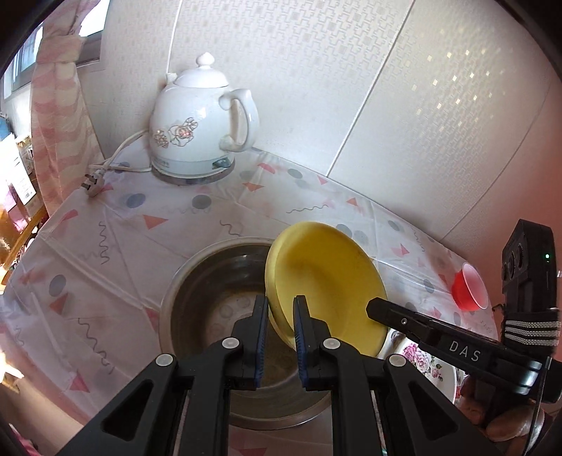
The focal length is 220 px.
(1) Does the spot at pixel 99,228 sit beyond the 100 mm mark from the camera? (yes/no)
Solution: Yes.
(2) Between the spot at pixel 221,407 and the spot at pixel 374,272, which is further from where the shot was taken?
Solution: The spot at pixel 374,272 is deeper.
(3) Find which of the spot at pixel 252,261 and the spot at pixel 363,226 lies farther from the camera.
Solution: the spot at pixel 363,226
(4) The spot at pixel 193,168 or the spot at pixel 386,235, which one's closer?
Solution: Pretty sure it's the spot at pixel 193,168.
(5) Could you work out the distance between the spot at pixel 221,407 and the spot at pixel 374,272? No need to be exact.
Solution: Around 175 mm, point to point.
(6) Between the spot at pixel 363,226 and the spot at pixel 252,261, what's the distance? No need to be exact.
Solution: Looks like 243 mm.
